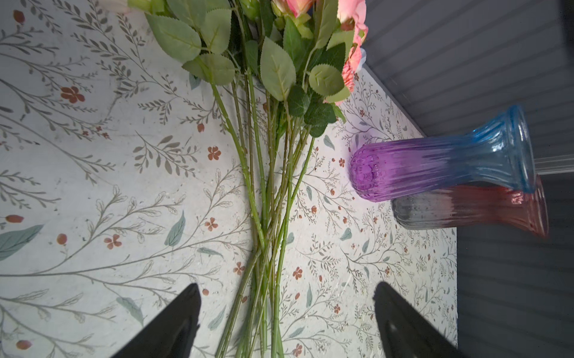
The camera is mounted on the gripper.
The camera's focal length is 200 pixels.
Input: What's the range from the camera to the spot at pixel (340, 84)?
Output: 20.5 centimetres
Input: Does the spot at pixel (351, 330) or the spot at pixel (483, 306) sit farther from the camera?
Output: the spot at pixel (483, 306)
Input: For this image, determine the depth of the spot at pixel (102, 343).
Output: 17.3 centimetres
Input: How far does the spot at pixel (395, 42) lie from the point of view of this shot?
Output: 44.4 centimetres
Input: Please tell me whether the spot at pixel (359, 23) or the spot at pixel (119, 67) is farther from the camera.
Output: the spot at pixel (359, 23)
